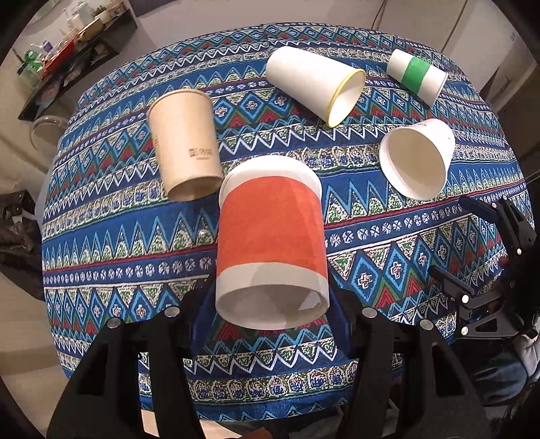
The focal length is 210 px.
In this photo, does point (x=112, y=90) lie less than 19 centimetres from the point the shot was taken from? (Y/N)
N.

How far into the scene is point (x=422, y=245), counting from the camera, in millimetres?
Estimated at 174 millimetres.

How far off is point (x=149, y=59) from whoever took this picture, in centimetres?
It's roughly 26.4 centimetres from the lens.

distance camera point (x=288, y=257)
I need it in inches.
Maybe 3.4 inches.

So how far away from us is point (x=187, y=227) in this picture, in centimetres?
Looks like 18.4 centimetres.

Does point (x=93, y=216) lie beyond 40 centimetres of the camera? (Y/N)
N.

